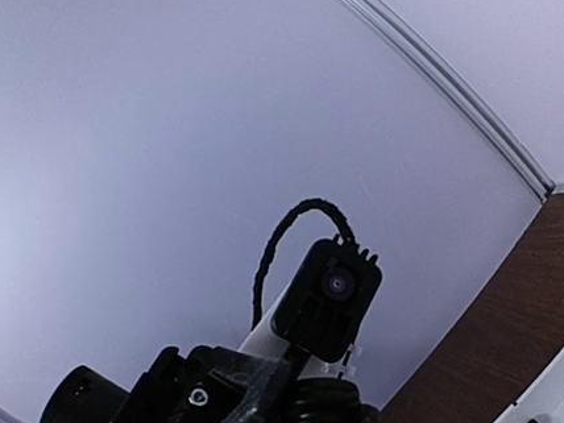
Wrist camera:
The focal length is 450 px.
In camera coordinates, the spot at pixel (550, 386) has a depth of 0.300 m.
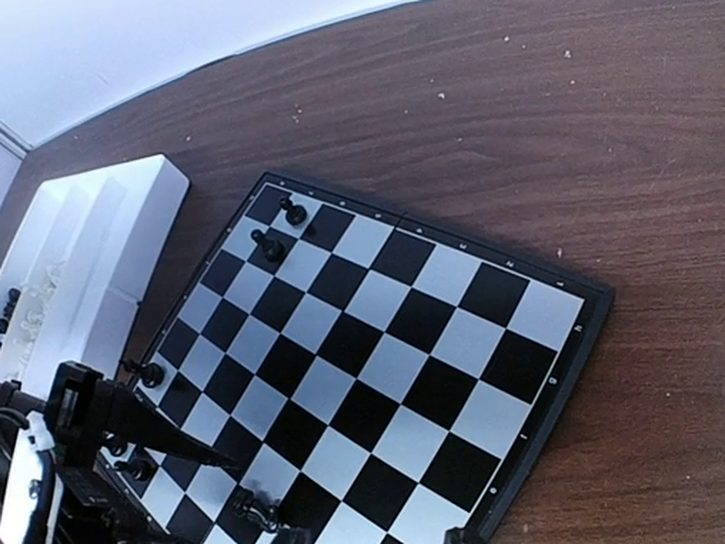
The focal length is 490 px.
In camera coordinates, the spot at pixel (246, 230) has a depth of 0.365 m.
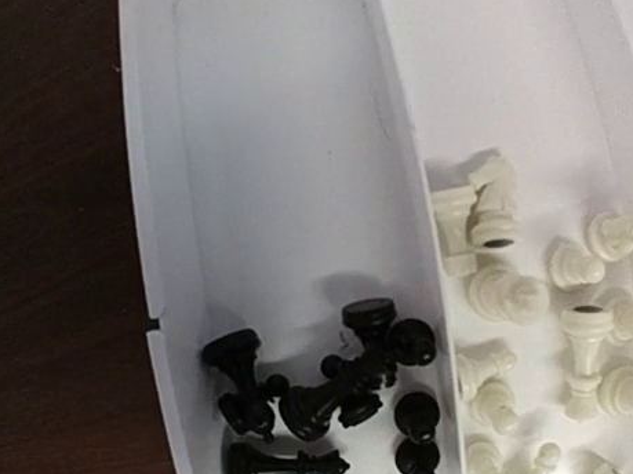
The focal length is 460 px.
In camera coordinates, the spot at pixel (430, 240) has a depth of 0.133 m.
